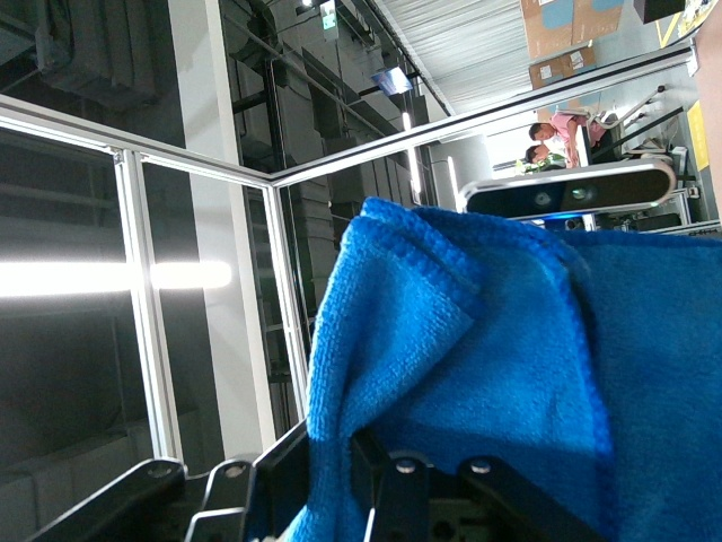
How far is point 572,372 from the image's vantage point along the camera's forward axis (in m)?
0.125

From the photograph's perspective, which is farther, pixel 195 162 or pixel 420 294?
pixel 195 162

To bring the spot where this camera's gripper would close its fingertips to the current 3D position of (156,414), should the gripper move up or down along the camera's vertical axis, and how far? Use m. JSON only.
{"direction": "down", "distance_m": 0.237}

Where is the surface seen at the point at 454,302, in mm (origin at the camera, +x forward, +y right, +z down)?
(123, 25, 8)

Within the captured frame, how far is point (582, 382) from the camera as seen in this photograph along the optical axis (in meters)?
0.124

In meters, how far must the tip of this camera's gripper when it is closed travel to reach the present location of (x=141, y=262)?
0.884

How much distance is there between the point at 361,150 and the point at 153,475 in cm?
119.4

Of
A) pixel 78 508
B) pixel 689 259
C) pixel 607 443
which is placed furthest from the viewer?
pixel 689 259

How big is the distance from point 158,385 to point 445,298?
0.935 meters

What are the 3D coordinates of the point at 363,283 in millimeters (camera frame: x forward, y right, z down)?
(127, 0, 3)

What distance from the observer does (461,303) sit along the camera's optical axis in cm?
12.3

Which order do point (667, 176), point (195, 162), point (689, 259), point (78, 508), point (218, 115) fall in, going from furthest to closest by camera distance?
point (218, 115) > point (195, 162) > point (667, 176) > point (689, 259) > point (78, 508)

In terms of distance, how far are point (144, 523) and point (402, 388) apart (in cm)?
6.9

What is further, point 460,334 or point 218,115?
point 218,115

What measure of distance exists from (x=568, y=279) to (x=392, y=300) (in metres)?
0.054

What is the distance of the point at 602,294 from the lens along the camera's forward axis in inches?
5.38

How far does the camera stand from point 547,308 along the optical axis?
0.131 metres

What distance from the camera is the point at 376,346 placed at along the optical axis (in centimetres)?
12.9

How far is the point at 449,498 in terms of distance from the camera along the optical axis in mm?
101

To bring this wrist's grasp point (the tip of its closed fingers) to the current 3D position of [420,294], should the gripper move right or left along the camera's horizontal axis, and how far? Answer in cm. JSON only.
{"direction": "right", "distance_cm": 2.7}

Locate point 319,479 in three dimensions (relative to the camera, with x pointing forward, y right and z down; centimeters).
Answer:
(11.9, -1.2, 5.7)

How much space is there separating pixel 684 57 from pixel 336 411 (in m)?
1.186

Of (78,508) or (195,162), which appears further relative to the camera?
(195,162)

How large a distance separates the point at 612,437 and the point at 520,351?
3.3 cm

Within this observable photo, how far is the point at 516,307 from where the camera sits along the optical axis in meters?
0.133

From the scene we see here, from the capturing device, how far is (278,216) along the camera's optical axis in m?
1.368

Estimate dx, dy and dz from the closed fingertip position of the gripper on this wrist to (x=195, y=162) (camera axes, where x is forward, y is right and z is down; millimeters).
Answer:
(912, -405, -334)
